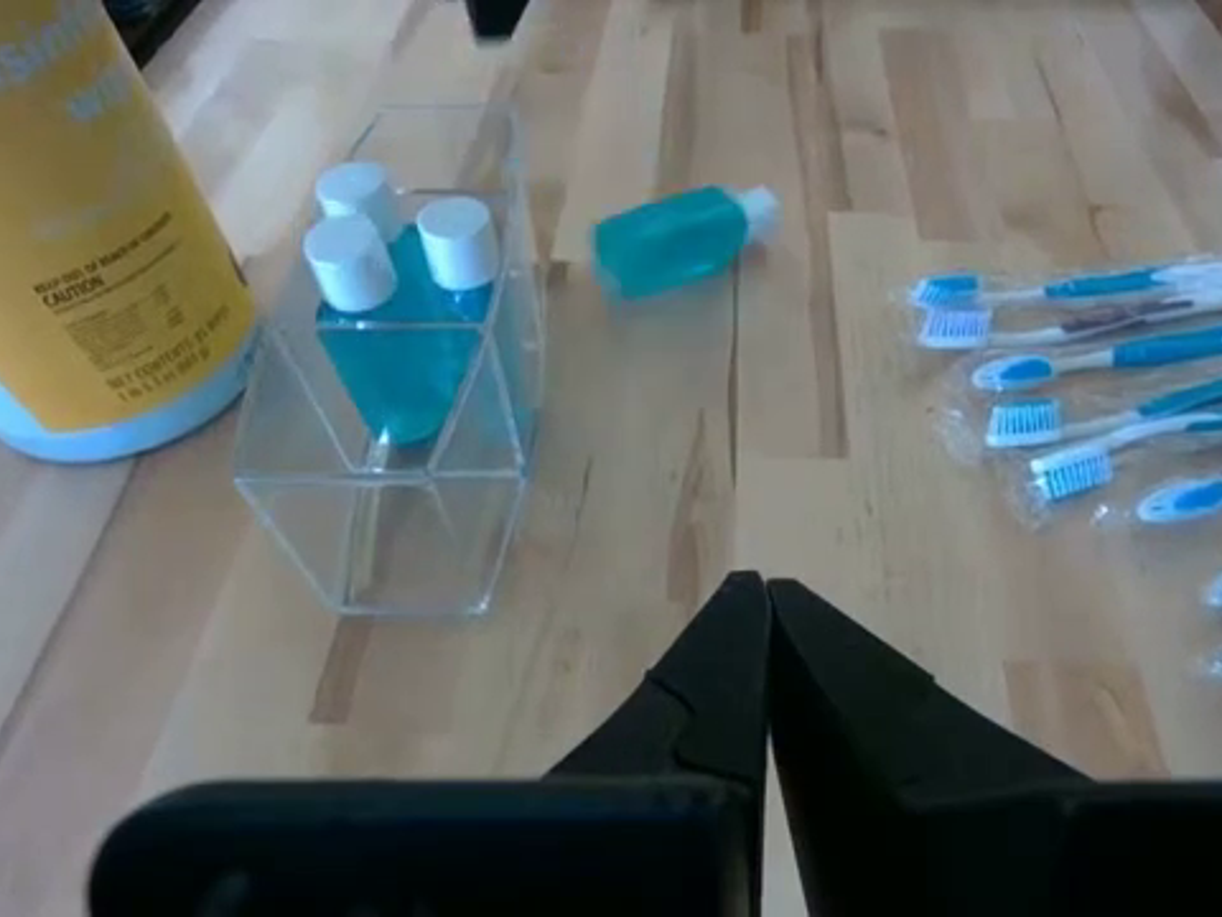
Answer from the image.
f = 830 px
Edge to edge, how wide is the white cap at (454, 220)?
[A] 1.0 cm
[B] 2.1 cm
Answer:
[B] 2.1 cm
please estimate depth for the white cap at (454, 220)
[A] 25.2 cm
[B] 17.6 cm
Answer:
[A] 25.2 cm
